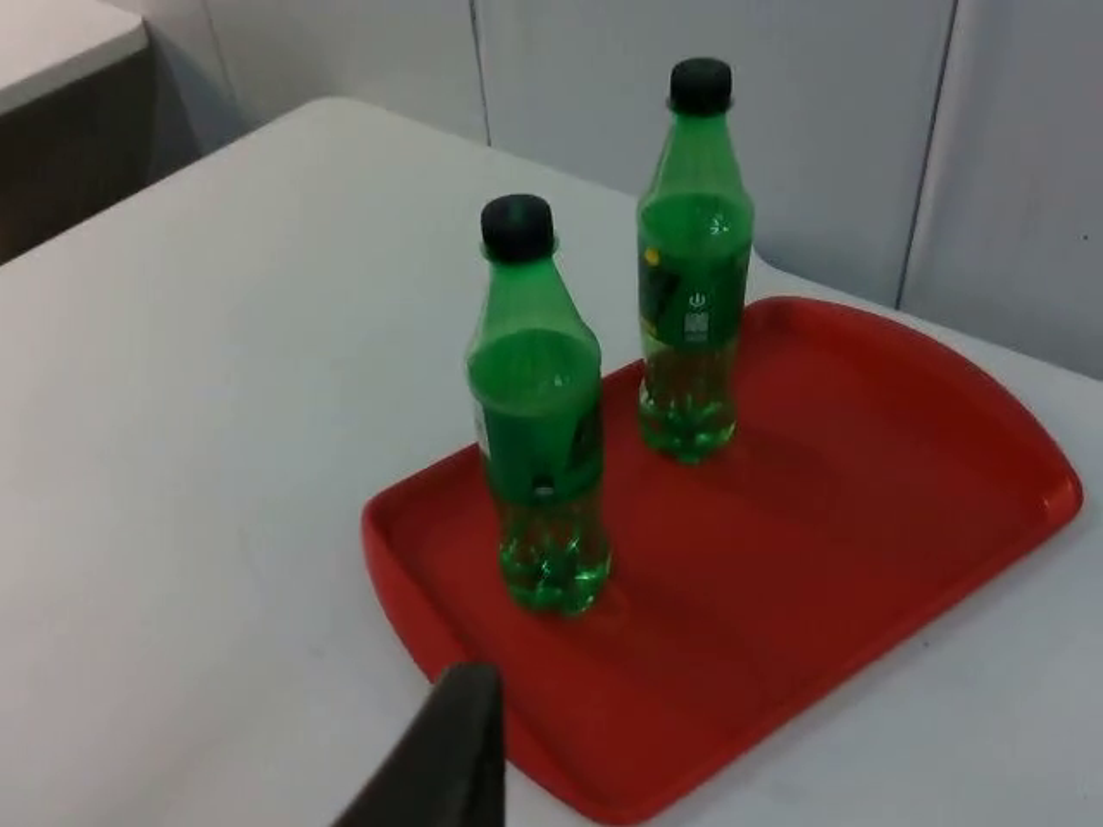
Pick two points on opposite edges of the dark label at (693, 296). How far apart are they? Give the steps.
Real span ≈ 5.6 cm
Endpoints: (640, 294), (743, 298)
Apparent span = √((743 - 640)² + (298 - 294)²) = 103 px
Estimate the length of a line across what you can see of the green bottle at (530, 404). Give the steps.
Real span ≈ 5.5 cm
Endpoints: (476, 407), (598, 401)
Apparent span = √((598 - 476)² + (407 - 401)²) = 122 px
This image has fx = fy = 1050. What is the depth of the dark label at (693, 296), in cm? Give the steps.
Distance = focal length × real span / apparent span = 1050 × 5.6 / 103 = 57.1 cm
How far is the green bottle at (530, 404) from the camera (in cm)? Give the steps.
Distance = focal length × real span / apparent span = 1050 × 5.5 / 122 = 47.3 cm
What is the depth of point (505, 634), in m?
0.566
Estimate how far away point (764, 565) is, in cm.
58.6
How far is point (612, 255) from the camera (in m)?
0.818
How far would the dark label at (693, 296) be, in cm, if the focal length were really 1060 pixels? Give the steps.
Distance = focal length × real span / apparent span = 1060 × 5.6 / 103 = 57.6 cm
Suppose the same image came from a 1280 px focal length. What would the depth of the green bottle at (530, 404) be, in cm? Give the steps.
Distance = focal length × real span / apparent span = 1280 × 5.5 / 122 = 57.7 cm
